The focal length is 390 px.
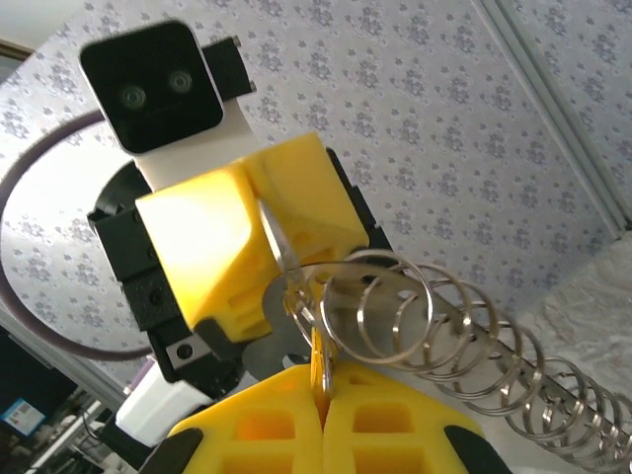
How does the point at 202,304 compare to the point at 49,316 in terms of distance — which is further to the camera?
the point at 49,316

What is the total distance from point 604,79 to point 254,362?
732 millimetres

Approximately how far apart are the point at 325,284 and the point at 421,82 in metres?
0.707

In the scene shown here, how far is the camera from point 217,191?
0.077m

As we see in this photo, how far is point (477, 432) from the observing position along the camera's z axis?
6.2 cm

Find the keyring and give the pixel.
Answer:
(395, 306)

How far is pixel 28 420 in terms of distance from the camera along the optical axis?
79.3 cm

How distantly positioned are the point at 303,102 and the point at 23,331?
67.2 cm

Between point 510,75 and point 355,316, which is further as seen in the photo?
point 510,75

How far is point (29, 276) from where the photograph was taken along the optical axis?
72.3 centimetres

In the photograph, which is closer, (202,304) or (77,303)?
(202,304)

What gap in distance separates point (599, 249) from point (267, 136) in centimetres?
74.0

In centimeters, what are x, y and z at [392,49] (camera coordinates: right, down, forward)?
(13.4, -33.4, 68.3)

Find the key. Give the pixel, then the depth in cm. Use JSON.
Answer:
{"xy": [319, 360], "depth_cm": 8.2}

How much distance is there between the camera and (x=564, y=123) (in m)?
0.720

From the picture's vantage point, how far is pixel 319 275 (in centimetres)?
8.7

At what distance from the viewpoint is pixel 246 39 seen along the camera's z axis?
2.156ft

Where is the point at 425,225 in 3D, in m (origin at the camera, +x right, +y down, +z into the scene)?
(0.215, -0.024, 0.769)

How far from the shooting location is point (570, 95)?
27.02 inches
